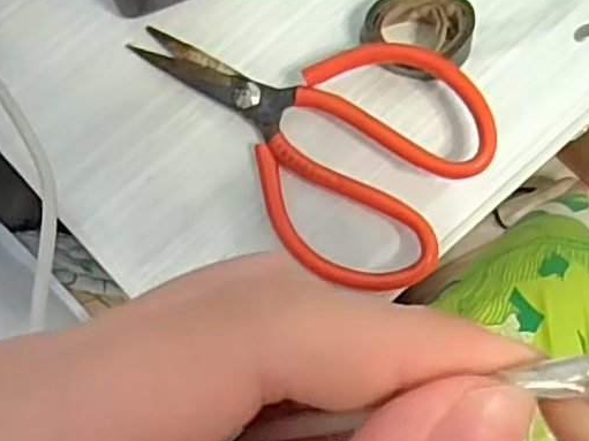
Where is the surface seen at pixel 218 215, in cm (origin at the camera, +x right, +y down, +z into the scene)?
(-3.4, -0.2, 33.3)

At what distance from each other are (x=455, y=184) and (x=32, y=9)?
210 mm

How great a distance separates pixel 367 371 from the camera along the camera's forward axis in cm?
9.9

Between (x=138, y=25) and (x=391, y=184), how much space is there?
138 mm

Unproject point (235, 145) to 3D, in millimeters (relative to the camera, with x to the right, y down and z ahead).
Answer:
(-27, -34, 339)

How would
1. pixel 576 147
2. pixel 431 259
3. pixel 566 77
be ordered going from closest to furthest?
1. pixel 431 259
2. pixel 566 77
3. pixel 576 147

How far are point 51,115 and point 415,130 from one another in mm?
166

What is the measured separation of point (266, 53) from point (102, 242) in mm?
115

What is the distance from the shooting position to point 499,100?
343 mm

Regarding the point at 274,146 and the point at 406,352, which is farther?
the point at 274,146

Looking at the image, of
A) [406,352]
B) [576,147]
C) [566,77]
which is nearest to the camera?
[406,352]

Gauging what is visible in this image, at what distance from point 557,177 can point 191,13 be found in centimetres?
74.3

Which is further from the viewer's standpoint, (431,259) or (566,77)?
(566,77)

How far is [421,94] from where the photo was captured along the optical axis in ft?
1.13

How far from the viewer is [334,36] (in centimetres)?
34.9

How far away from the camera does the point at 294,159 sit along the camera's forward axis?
0.33 metres

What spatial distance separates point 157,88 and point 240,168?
0.179ft

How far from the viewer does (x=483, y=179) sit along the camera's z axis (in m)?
0.33

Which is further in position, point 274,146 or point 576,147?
point 576,147

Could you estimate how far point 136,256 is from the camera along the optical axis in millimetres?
328

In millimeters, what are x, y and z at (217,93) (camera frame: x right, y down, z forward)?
(-35, -57, 340)

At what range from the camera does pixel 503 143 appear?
1.116 ft

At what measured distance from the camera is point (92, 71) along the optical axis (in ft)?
1.14
